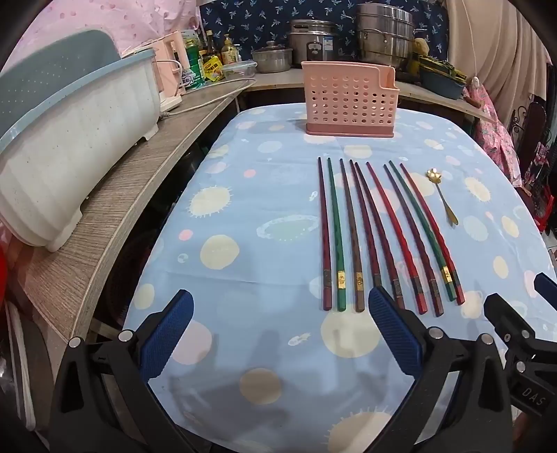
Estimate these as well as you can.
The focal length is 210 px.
> Looking from the camera, how much further away is the spot at pixel x=149, y=125 than the spot at pixel x=207, y=251?
About 3.4 inches.
> Looking at this photo, is the spot at pixel x=268, y=345 or the spot at pixel x=335, y=222 farther from where the picture was taken?
The spot at pixel x=335, y=222.
> which one is more distant the spot at pixel x=333, y=247 or the spot at pixel x=229, y=374
The spot at pixel x=333, y=247.
> Depth reading at the spot at pixel x=399, y=385?
About 4.8 inches.
